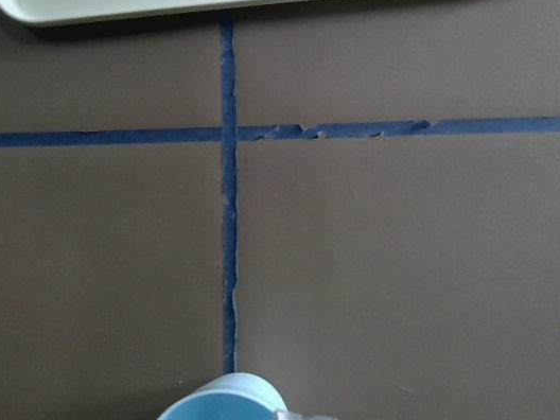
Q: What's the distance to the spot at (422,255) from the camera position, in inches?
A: 12.3 in.
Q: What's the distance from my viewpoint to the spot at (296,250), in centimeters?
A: 31.5 cm.
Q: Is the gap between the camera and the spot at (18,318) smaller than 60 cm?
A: Yep.
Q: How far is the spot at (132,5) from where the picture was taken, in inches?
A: 13.1 in.
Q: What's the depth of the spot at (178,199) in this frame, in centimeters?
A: 32.1 cm.
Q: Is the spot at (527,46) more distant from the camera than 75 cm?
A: Nope.
